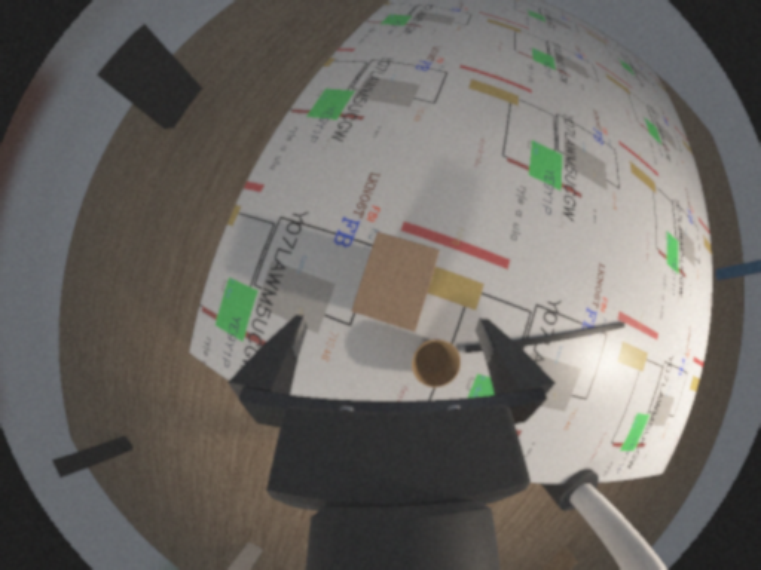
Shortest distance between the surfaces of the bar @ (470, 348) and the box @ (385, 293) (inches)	2.8 inches
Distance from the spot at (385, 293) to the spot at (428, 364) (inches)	5.3 inches
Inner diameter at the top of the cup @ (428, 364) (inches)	2.0 inches
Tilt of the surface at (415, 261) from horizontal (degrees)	0 deg
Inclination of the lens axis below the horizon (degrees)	82 deg
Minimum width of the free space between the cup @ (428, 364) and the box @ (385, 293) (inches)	0.8 inches
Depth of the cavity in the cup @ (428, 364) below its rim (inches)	1.6 inches
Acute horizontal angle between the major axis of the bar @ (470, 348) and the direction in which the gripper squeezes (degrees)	4 deg
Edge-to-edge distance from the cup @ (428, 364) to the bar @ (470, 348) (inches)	0.8 inches
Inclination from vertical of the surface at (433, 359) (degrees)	90 deg
